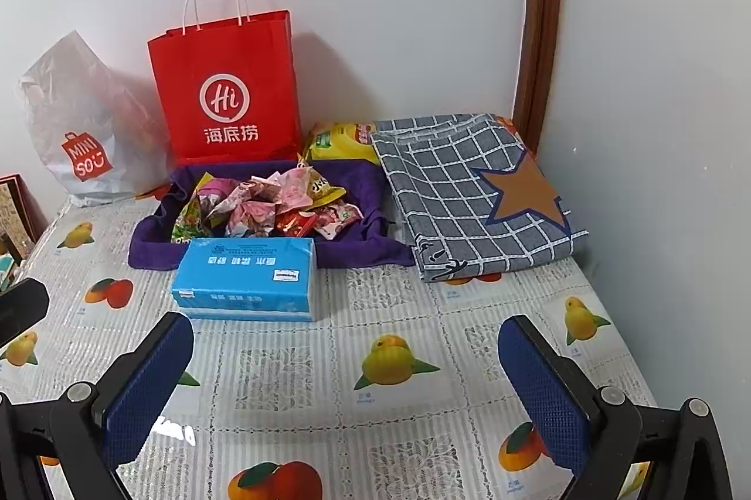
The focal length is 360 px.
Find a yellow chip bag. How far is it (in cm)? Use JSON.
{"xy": [340, 140], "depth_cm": 62.9}
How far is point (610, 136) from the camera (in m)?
0.47
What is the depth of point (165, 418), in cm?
28.5
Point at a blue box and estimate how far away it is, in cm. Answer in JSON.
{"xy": [226, 278], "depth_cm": 36.6}
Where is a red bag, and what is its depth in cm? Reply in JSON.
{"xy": [226, 82], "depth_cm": 51.7}
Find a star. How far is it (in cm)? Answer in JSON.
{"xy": [522, 191], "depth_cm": 51.5}
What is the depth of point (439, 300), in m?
0.41
